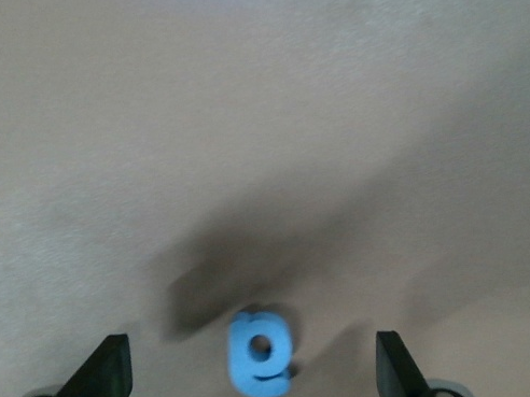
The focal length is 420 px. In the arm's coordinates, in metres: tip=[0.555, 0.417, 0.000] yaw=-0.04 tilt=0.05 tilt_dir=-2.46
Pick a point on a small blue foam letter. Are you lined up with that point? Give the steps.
Small blue foam letter: at (259, 373)
Going straight down, the gripper lands at: (253, 338)
Gap right in the picture ≈ 0.003 m
Gap up in the picture ≈ -0.013 m
Picture right, in the arm's axes = (cos(yaw), sin(yaw)) = (cos(-0.04), sin(-0.04)) = (0.999, -0.040)
Picture up, in the arm's axes = (-sin(yaw), cos(yaw)) = (0.040, 0.999)
Move = gap right × picture right + gap up × picture up = 0.003 × (0.999, -0.040) + (-0.013) × (0.040, 0.999) = (0.002, -0.013) m
Goal = tip + move = (0.555, 0.417) + (0.002, -0.013) = (0.557, 0.404) m
Distance to move = √(0.002² + (-0.013)²) = 0.013 m
Lined up (within 0.02 m)? 0.013 < 0.02, so yes
